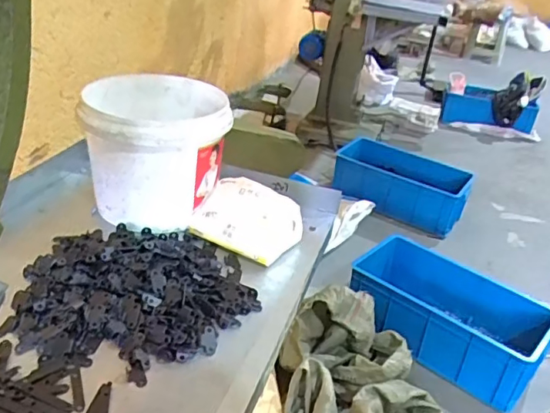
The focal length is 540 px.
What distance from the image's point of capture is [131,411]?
1.496 feet

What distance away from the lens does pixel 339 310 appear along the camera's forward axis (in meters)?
1.497

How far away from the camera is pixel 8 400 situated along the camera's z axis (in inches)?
17.46

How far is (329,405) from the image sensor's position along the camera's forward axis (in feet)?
4.310

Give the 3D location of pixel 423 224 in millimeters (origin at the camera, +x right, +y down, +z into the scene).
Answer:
(672, 82, 2469)

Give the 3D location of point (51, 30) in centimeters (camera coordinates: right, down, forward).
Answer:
(-64.4, -50.8, 157.2)

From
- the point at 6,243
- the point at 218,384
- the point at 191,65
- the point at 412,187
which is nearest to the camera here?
the point at 218,384

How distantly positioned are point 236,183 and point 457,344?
3.804 ft

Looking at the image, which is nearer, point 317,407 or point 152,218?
point 152,218

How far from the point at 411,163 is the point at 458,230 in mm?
414

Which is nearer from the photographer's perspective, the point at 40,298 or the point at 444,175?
the point at 40,298

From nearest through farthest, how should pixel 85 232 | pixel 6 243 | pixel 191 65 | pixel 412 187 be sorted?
pixel 6 243
pixel 85 232
pixel 412 187
pixel 191 65

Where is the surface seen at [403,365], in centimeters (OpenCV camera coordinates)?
(34.3, 42.6, 145.8)

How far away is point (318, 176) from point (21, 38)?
7.723 feet

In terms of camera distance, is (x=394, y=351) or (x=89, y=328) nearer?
(x=89, y=328)

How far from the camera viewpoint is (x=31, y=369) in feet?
1.588

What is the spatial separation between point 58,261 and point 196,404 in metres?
0.253

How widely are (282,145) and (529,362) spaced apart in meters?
1.006

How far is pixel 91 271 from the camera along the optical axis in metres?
0.595

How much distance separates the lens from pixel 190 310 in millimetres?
557

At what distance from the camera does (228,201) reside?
0.684 meters

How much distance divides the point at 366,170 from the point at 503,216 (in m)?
0.808

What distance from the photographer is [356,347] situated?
1.528m
